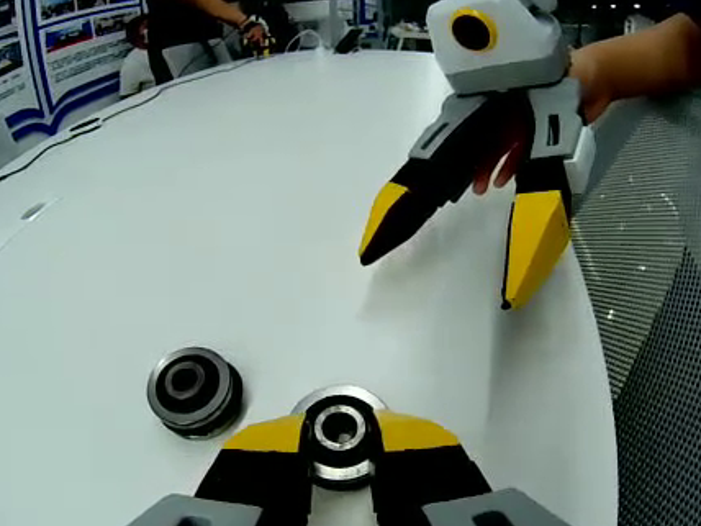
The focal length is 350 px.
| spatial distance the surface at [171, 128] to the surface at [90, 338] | 18.3 in |
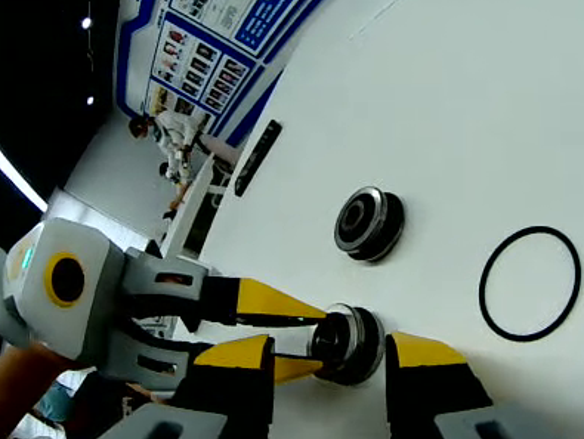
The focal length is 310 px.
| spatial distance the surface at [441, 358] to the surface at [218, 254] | 19.4 in |
